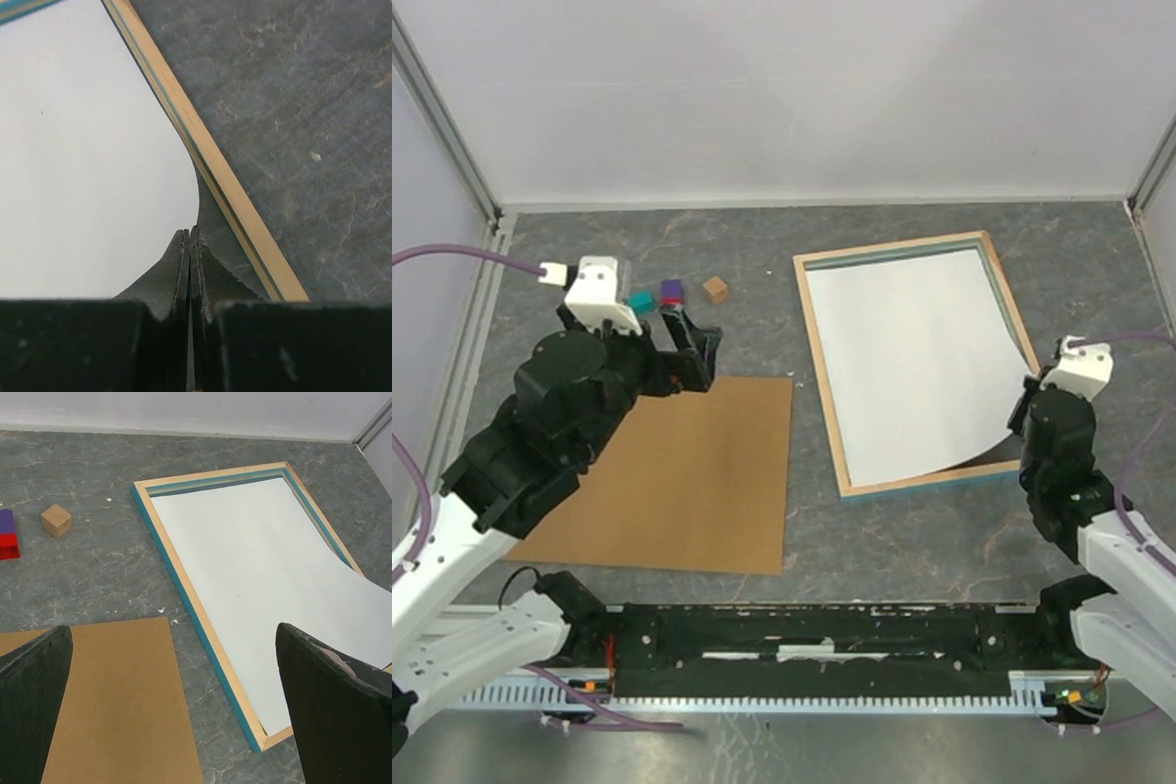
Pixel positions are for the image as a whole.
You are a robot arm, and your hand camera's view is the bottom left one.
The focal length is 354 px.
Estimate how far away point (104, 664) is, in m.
0.44
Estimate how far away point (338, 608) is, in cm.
59.6
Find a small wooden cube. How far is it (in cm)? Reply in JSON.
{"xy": [56, 521], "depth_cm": 48.4}
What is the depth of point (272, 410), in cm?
72.2
